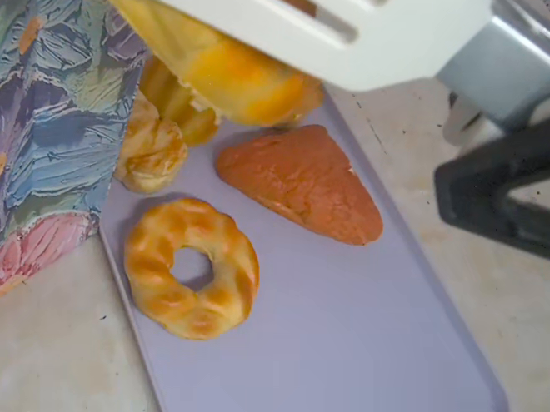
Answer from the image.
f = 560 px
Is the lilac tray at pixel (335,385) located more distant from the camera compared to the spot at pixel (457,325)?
No.

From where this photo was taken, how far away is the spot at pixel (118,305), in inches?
Around 16.1 in.

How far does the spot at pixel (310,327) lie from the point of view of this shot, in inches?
Estimated at 18.3 in.

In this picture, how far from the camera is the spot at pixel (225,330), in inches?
Maybe 16.4 in.

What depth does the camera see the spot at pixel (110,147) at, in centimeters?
32.6 cm from the camera.

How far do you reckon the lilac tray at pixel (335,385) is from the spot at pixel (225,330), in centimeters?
Around 9.5 cm, point to point.

